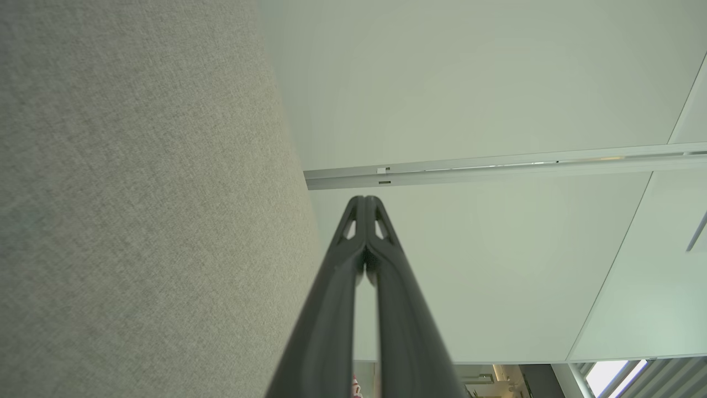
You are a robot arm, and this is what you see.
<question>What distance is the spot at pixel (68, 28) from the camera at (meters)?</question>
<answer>Looks like 0.116 meters.</answer>
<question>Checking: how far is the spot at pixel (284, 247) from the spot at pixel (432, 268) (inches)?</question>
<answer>Roughly 29.6 inches.</answer>
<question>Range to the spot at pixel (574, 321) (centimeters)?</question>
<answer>Its depth is about 99.7 centimeters.</answer>
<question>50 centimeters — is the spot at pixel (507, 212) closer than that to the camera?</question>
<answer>no</answer>
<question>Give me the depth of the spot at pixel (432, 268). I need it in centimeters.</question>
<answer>The spot at pixel (432, 268) sits about 95.7 centimeters away.</answer>
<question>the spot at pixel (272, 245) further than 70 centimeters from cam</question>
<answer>no</answer>
